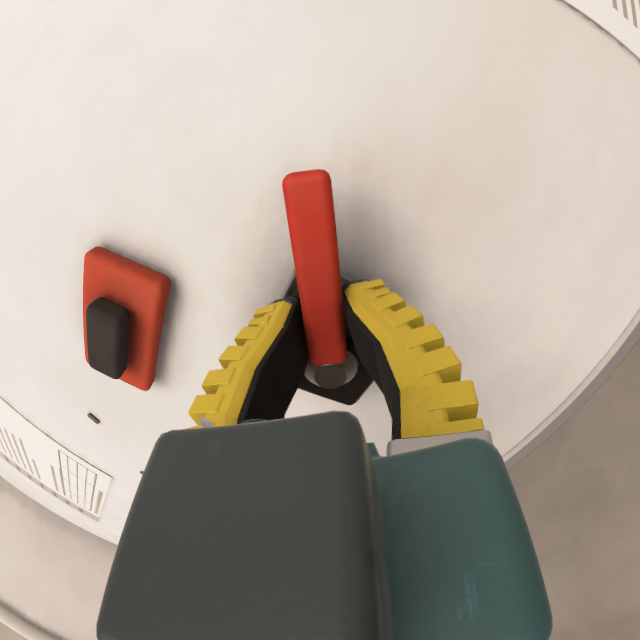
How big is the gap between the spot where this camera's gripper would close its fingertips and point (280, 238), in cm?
5.2

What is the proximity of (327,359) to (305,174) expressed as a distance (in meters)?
0.082

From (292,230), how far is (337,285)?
29mm

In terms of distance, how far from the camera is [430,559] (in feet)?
0.106

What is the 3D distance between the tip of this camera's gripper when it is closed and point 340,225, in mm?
51

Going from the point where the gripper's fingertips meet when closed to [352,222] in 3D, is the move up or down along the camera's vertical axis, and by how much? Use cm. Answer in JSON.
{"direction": "up", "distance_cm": 5.1}

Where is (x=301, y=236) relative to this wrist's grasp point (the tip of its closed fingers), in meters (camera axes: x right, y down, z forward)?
(-0.009, -0.031, -0.033)

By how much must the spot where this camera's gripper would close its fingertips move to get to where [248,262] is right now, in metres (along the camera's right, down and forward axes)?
(-0.043, -0.032, 0.022)

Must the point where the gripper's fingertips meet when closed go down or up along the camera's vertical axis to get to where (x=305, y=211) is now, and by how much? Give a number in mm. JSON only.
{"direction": "up", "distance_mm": 39}

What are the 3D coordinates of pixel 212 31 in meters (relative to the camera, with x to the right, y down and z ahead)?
(-0.054, -0.144, 0.095)

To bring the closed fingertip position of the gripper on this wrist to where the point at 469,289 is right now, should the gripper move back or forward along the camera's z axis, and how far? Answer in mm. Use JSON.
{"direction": "forward", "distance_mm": 29}

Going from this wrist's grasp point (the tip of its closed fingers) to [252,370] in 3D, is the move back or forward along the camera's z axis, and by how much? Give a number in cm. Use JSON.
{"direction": "back", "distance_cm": 4.0}

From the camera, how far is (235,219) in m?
0.151

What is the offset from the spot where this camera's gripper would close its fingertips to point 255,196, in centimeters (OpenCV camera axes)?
(-3.6, -6.4, 0.2)

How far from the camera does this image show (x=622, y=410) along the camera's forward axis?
1079 millimetres

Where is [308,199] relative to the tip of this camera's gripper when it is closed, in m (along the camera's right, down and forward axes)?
(-0.007, -0.043, -0.040)

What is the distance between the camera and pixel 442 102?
0.380 feet

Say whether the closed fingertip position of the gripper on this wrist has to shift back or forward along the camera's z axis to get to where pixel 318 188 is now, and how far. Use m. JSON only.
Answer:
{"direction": "back", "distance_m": 0.043}

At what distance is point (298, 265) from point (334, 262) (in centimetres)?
1.4

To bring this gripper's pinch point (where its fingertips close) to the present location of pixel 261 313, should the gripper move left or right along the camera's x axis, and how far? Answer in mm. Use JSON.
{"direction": "left", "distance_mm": 29}
